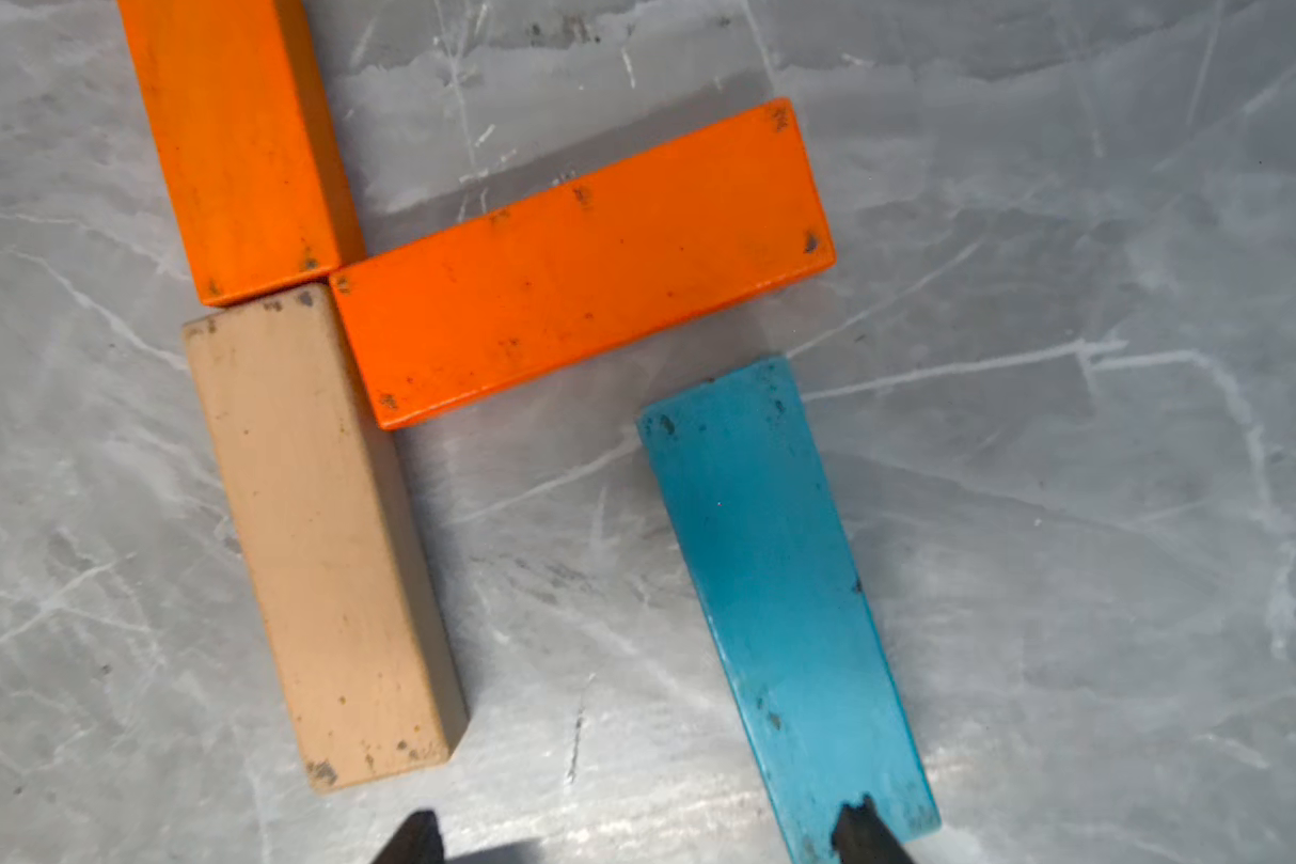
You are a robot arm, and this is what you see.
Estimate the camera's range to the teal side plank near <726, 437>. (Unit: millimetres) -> 134 millimetres
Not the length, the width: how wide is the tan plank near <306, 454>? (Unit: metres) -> 0.032 metres
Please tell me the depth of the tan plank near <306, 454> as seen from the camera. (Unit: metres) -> 0.137 metres
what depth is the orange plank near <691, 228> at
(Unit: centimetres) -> 13.1 centimetres
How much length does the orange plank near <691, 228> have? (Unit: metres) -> 0.090 metres
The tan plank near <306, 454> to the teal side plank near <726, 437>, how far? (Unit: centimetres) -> 8.0 centimetres
